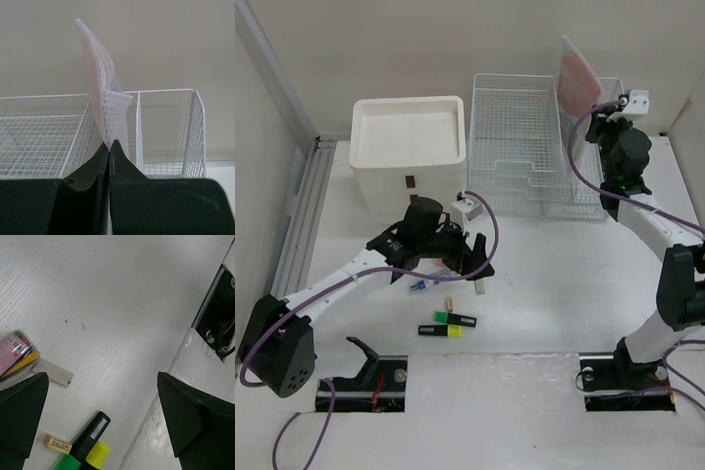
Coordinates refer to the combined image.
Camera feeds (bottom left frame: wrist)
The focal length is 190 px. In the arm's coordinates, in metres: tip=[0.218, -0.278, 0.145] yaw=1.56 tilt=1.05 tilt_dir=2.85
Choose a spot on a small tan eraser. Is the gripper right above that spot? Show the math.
Small tan eraser: at (57, 444)
Spot straight below the gripper: (63, 375)
Error right in the image ≈ -0.009 m
Error up in the image ≈ -0.089 m
Image right, in the arm's axes = (cos(yaw), sin(yaw)) = (cos(1.56), sin(1.56)) = (0.011, 1.000)
Image up, in the arm's axes = (-sin(yaw), cos(yaw)) = (-1.000, 0.011)
Move = error right * image right + error up * image up = -0.009 * (0.011, 1.000) + (-0.089) * (-1.000, 0.011) = (0.089, -0.010) m
Target = tip + move = (0.218, -0.278) + (0.089, -0.010) = (0.307, -0.288) m
Distance to move = sqrt(0.089^2 + (-0.010)^2) = 0.090 m
Lined up (within 0.02 m)? 0.090 >= 0.02, so no
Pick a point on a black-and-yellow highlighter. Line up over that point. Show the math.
Black-and-yellow highlighter: at (90, 433)
Spot straight below the gripper: (63, 375)
Error right in the image ≈ 0.040 m
Error up in the image ≈ -0.084 m
Image right, in the arm's axes = (cos(yaw), sin(yaw)) = (cos(1.56), sin(1.56)) = (0.011, 1.000)
Image up, in the arm's axes = (-sin(yaw), cos(yaw)) = (-1.000, 0.011)
Move = error right * image right + error up * image up = 0.040 * (0.011, 1.000) + (-0.084) * (-1.000, 0.011) = (0.084, 0.039) m
Target = tip + move = (0.218, -0.278) + (0.084, 0.039) = (0.302, -0.239) m
Distance to move = sqrt(0.084^2 + 0.039^2) = 0.093 m
Lined up already (within 0.02 m)? 0.093 >= 0.02, so no
